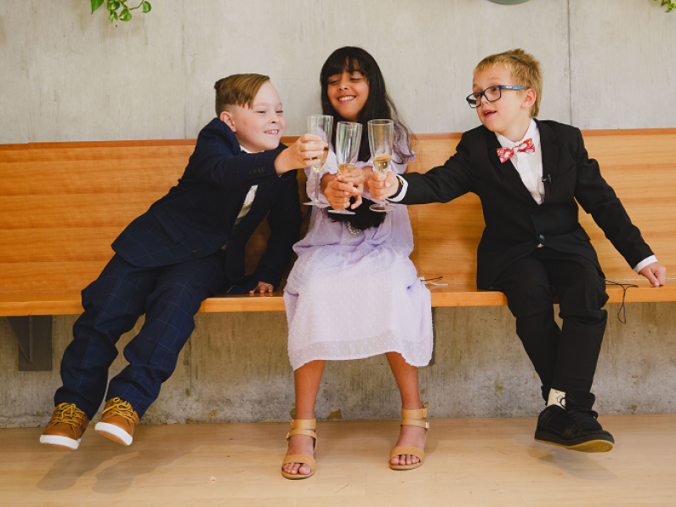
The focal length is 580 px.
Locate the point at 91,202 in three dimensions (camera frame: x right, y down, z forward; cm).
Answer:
(-93, -19, 223)

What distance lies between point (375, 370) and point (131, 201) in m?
1.14

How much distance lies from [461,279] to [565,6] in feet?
3.83

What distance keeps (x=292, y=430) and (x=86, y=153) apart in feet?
4.30

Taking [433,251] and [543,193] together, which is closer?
[543,193]

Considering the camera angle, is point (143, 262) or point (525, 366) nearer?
point (143, 262)

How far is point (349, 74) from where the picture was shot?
2054mm

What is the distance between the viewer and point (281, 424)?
2251mm

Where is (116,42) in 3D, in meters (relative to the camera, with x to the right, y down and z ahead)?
(-0.89, -0.85, 2.35)

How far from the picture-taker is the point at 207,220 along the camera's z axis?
6.37 ft

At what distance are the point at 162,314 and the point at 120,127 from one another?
1.03 metres

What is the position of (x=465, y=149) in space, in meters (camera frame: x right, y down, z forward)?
(0.43, -0.35, 1.95)

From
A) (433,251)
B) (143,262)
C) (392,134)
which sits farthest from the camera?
(433,251)

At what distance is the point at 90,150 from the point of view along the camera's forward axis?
7.31ft

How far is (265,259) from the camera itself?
2057mm

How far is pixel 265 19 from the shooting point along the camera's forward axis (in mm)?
2319

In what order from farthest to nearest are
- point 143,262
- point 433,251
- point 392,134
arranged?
point 433,251 → point 143,262 → point 392,134

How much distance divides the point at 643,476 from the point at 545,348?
1.43ft

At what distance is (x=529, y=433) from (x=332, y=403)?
0.75 meters

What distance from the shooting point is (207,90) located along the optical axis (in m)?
2.33

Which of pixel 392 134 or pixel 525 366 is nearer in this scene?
pixel 392 134

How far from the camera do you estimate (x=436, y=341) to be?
229 cm

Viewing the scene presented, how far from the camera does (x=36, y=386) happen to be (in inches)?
92.7
